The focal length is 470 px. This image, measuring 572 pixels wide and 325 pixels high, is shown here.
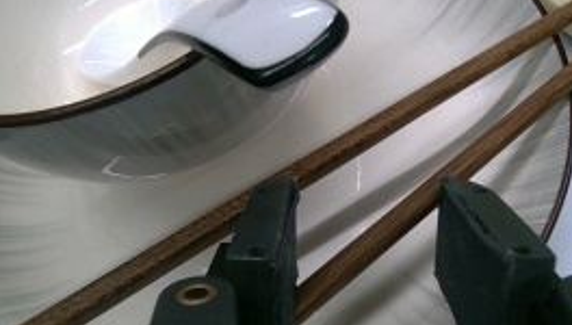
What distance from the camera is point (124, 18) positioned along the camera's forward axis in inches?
6.38

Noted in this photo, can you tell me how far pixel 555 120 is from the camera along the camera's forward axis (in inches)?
4.56

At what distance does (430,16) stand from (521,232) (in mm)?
112

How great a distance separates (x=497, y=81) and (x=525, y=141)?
36mm

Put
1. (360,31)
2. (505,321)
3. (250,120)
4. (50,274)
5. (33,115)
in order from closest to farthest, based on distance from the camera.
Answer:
1. (505,321)
2. (33,115)
3. (250,120)
4. (50,274)
5. (360,31)

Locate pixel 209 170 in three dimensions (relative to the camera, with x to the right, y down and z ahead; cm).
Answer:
(-2.5, 0.3, 15.9)

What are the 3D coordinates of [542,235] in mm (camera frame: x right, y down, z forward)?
(57, 16, 99)

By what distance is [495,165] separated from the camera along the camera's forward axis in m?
0.117

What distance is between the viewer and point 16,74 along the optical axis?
14.1 cm

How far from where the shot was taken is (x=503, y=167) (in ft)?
0.368

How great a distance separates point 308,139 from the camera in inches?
6.13

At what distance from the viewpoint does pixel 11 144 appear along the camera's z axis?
9.9cm

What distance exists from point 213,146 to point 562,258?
99 mm

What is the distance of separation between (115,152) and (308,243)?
0.062 metres

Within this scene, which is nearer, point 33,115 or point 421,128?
point 33,115

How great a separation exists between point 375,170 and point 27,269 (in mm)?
108

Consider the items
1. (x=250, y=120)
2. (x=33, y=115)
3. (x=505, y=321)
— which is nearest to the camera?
(x=505, y=321)

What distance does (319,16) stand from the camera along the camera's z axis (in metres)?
0.068

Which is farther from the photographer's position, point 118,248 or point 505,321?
point 118,248

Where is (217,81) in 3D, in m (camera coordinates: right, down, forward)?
(-0.013, -0.016, 0.094)

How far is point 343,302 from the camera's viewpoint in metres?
0.126

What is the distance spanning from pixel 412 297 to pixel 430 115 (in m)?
0.061

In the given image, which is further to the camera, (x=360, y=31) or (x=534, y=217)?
(x=360, y=31)
